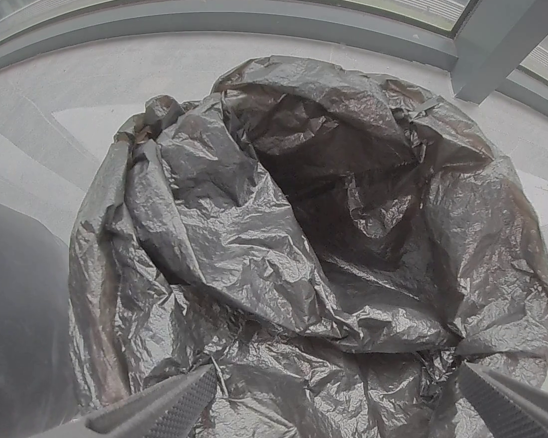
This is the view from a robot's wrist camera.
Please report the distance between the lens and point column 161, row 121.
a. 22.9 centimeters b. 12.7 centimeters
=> b
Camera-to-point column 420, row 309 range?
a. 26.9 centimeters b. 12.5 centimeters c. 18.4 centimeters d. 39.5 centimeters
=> b
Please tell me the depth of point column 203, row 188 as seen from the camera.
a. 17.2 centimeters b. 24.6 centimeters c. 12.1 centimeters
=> c
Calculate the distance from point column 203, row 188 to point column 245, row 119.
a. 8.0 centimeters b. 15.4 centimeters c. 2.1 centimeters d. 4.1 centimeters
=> d
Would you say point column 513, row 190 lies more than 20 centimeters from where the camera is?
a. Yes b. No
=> b
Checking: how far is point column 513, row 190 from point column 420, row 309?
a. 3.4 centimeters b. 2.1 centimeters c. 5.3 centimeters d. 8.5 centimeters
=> d
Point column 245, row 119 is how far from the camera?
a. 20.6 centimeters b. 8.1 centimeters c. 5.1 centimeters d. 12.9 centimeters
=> d
